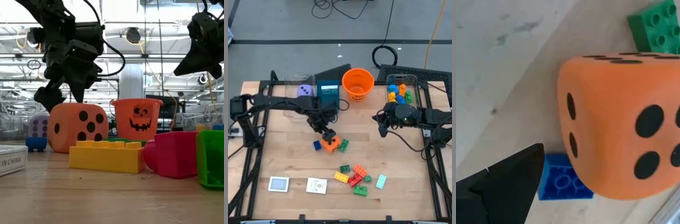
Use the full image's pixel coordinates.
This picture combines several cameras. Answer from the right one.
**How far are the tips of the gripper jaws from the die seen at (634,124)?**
2.2 cm.

